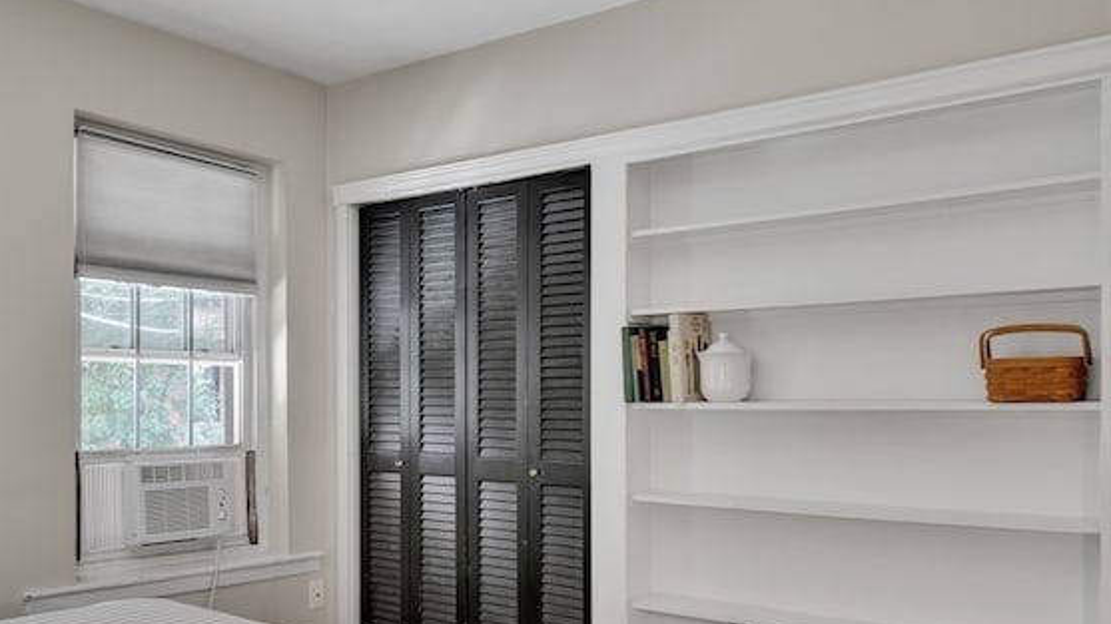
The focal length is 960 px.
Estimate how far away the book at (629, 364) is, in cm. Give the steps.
Edge pixels: (629, 324), (632, 403)
True size ~ 26.0 cm
Size in the image = sqrt((632 - 629)**2 + (403 - 324)**2) = 79 px
Depth = focal length * true size / size in the image = 960 * 26.0 / 79 = 315.9 cm
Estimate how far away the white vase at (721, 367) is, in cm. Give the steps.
Edge pixels: (724, 333), (724, 403)
True size ~ 22.1 cm
Size in the image = 403 - 333 = 70 px
Depth = focal length * true size / size in the image = 960 * 22.1 / 70 = 303.1 cm
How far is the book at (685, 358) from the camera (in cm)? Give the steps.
Edge pixels: (689, 312), (689, 402)
True size ~ 29.2 cm
Size in the image = 402 - 312 = 90 px
Depth = focal length * true size / size in the image = 960 * 29.2 / 90 = 311.5 cm
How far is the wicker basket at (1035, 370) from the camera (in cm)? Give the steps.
Edge pixels: (978, 361), (1092, 361)
True size ~ 29.5 cm
Size in the image = 1092 - 978 = 114 px
Depth = focal length * true size / size in the image = 960 * 29.5 / 114 = 248.4 cm
